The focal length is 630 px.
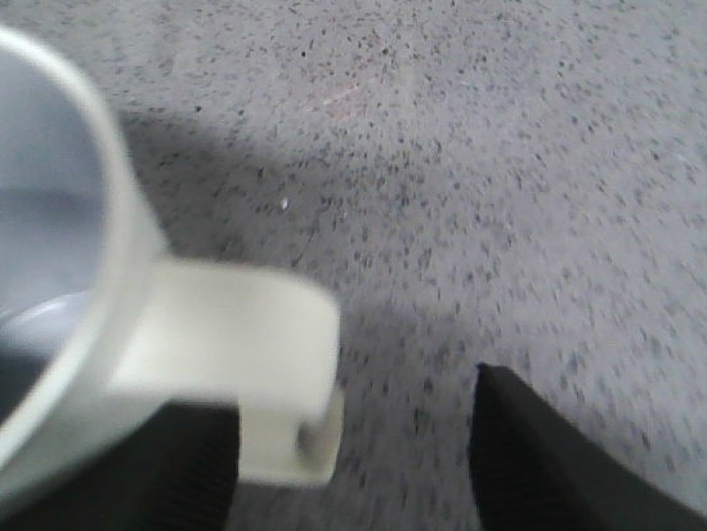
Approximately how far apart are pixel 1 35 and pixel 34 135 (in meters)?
0.019

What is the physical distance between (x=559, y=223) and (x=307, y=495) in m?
0.108

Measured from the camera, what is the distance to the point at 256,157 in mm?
205

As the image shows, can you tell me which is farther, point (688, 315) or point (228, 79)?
point (228, 79)

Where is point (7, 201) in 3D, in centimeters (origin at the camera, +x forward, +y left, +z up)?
(13.1, 7.1, 1.3)

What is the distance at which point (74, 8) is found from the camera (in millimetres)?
237

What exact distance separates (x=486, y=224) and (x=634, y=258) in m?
0.044

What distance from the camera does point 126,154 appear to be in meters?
0.206

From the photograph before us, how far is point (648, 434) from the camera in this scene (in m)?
0.166

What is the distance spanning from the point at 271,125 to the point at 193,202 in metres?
0.038

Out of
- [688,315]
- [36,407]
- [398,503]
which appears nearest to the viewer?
[36,407]

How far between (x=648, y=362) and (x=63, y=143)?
0.504 feet

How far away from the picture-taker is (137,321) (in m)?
0.090

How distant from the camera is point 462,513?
0.513 ft

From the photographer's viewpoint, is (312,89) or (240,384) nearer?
(240,384)

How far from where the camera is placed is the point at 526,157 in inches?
8.08

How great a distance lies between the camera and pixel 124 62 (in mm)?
223

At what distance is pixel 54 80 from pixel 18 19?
0.165m

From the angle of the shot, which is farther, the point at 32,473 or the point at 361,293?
the point at 361,293

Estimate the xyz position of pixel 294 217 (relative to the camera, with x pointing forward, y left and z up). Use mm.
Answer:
(195, 18, 15)

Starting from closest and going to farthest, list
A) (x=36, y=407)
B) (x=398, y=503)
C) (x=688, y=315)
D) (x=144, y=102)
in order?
(x=36, y=407)
(x=398, y=503)
(x=688, y=315)
(x=144, y=102)

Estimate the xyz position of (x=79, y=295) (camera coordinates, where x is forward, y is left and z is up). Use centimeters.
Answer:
(16.8, 7.2, -0.8)

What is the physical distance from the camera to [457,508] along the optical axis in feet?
0.515
